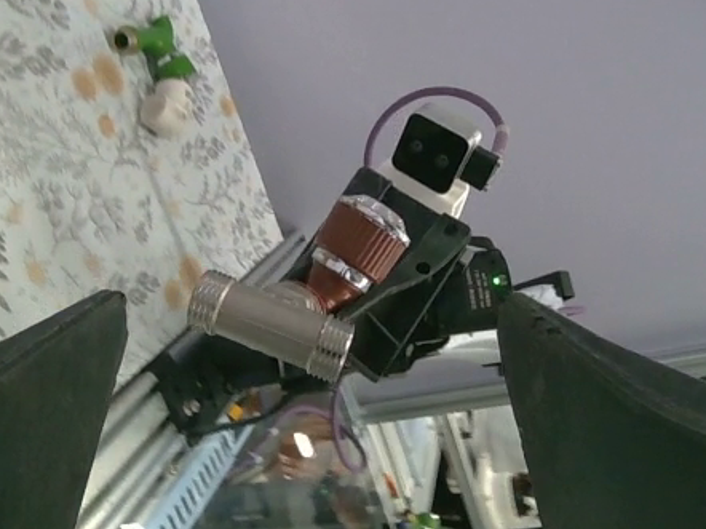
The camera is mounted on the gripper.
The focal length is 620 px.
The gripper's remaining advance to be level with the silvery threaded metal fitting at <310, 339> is 0.5 in.
